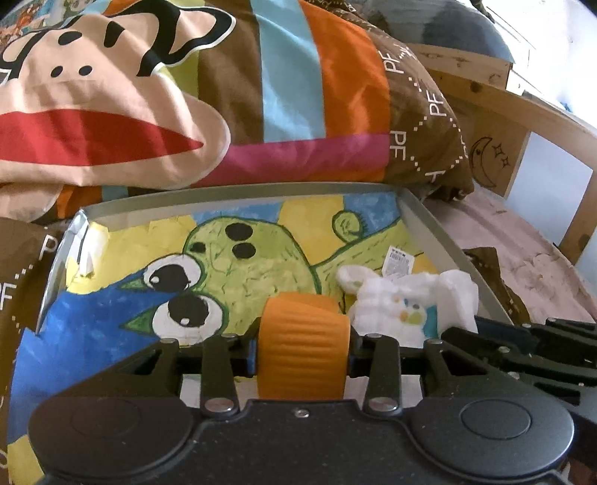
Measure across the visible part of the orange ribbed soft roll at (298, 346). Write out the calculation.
Actual size ≈ 3.5 cm
Edge pixels: (258, 344), (348, 349)
Size in pixels = sqrt((348 - 258)^2 + (349 - 344)^2) = 90 px
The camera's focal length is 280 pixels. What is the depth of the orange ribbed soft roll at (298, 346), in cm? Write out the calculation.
Distance from the camera = focal length * actual size / size in pixels = 280 * 3.5 / 90 = 10.9 cm
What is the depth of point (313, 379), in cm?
10.3
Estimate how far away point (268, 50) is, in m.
0.24
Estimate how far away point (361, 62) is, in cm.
24.7
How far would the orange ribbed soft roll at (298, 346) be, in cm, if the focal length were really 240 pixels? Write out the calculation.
Distance from the camera = focal length * actual size / size in pixels = 240 * 3.5 / 90 = 9.3 cm
